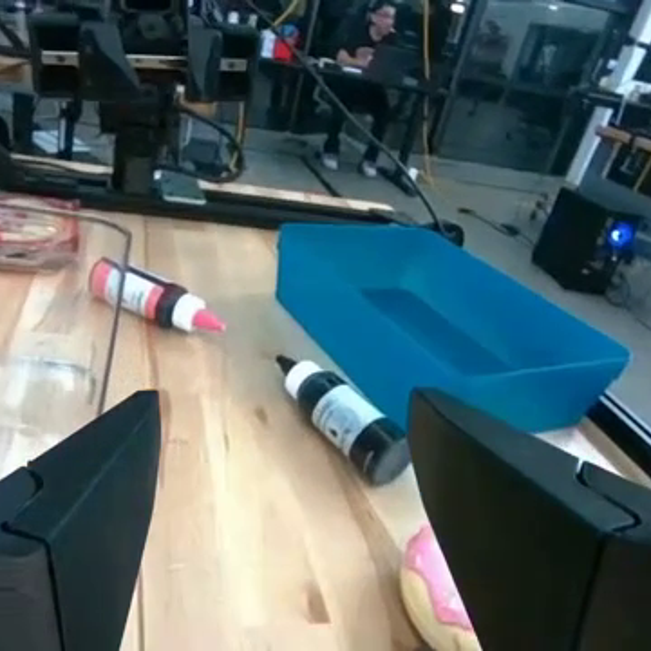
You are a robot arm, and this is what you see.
To keep away from the white label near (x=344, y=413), should the gripper head left or head right? Answer in JSON. -> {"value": "left"}
is the donut sitting to the right of the fingers? Answer in JSON. -> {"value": true}
In the image, going from the donut to the white label, is the direction up or down? Answer in JSON. -> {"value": "up"}
